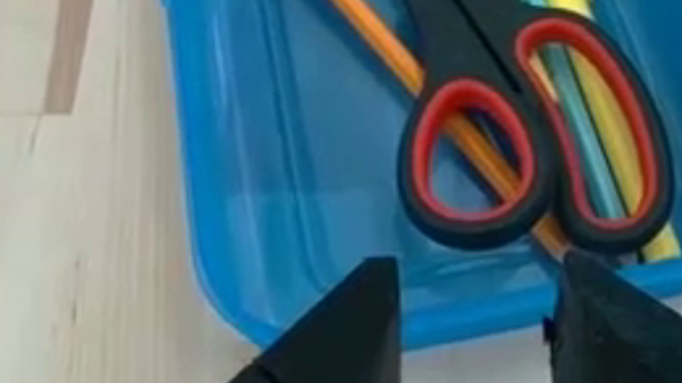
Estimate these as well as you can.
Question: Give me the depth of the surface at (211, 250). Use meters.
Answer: 0.216 meters

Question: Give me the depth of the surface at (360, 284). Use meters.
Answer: 0.093 meters

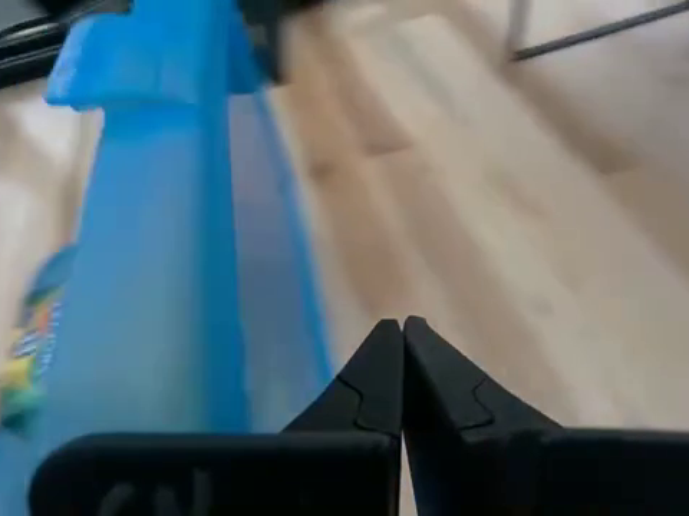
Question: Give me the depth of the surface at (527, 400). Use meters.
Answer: 0.228 meters

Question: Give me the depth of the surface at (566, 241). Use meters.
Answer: 0.284 meters

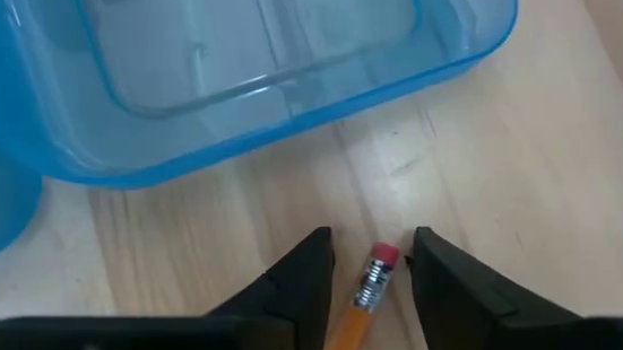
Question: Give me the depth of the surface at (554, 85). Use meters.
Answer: 0.102 meters

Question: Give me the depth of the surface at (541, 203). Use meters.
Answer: 0.098 meters

